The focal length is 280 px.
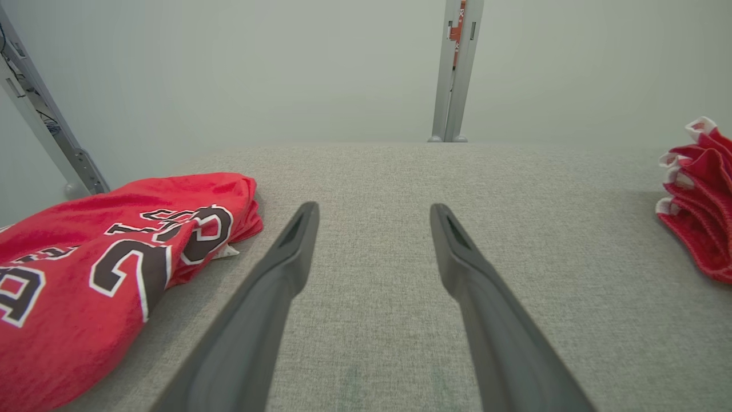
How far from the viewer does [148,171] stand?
81.5 cm

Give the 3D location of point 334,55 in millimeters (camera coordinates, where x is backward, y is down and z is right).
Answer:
(-633, -321, -72)

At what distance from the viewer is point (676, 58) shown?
60.8cm

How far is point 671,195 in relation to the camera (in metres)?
0.277

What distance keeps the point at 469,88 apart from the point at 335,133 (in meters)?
0.348

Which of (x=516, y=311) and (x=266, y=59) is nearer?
(x=516, y=311)

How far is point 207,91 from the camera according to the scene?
26.87 inches

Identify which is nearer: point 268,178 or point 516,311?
point 516,311

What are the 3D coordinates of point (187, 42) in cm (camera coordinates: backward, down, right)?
(-61.8, -35.0, -40.6)

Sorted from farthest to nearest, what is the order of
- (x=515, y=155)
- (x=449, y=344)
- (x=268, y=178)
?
(x=515, y=155) > (x=268, y=178) > (x=449, y=344)

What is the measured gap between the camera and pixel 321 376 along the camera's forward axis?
15.9 centimetres

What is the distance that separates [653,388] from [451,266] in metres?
0.173

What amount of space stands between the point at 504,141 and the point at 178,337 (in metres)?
0.790

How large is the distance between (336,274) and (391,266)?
0.043 meters

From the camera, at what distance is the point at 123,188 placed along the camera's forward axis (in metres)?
0.266

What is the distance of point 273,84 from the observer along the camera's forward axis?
2.200 ft

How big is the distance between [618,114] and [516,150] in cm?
55.3

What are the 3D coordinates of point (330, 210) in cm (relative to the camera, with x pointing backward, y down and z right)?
(-27.4, 1.3, -3.5)

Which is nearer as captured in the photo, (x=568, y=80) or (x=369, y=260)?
(x=369, y=260)

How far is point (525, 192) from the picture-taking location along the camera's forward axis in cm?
28.8

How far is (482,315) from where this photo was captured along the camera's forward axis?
6.5cm

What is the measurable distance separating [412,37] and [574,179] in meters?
0.465

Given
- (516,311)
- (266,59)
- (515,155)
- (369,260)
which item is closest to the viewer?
(516,311)
